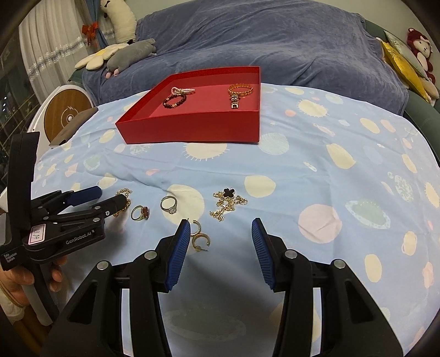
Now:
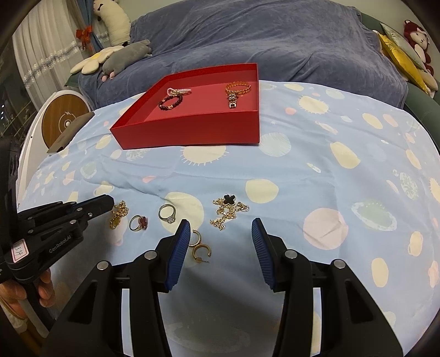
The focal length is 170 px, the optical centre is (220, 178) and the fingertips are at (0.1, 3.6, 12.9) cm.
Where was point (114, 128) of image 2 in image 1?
[119, 123]
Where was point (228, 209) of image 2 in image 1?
[228, 202]
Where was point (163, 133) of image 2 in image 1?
[167, 129]
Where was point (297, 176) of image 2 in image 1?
[294, 174]
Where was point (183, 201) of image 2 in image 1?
[185, 193]
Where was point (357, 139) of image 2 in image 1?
[353, 142]
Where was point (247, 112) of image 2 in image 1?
[248, 112]
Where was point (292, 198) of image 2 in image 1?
[288, 194]
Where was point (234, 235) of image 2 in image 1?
[232, 226]
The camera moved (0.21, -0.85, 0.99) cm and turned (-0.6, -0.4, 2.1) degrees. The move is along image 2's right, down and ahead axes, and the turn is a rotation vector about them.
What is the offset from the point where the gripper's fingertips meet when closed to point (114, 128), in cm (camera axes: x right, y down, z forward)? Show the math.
Match in image 1: (119, 123)
Lens distortion: too large to triangulate
Depth by eye ≈ 23.2 cm
Right of the camera ≈ -17.5 cm
Down from the camera ≈ -8.2 cm
Offset = (right, down, depth) - fingertips = (-17.5, -8.2, 23.2) - (0.1, 3.6, 12.9) = (-17.6, -11.8, 10.3) cm
Between the fingers? no
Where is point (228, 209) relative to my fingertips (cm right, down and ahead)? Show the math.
Match in image 1: (228, 202)
Lens distortion: small
With the camera's turn undone = (228, 202) rotated by (0.6, 0.4, -2.1) degrees = (230, 200)
Parallax in y = 200 - 209 = -9 px, too small to triangulate
Depth by eye ≈ 17.0 cm
Right of the camera = (x - centre x) * depth / focal length = (228 - 220) * 17.0 / 170 = 0.8 cm
Down from the camera = (y - centre y) * depth / focal length = (209 - 178) * 17.0 / 170 = 3.1 cm
Offset = (right, down, depth) - fingertips = (0.8, 3.1, 17.0) - (0.1, 3.6, 12.9) = (0.7, -0.5, 4.1) cm
Between the fingers? no
